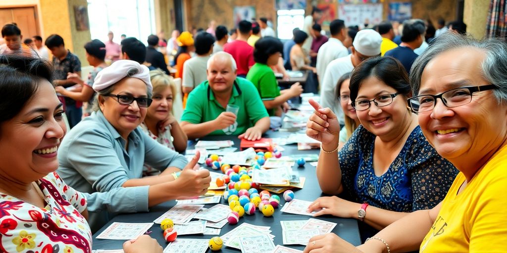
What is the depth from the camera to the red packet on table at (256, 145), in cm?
333.4
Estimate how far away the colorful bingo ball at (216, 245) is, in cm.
164.3
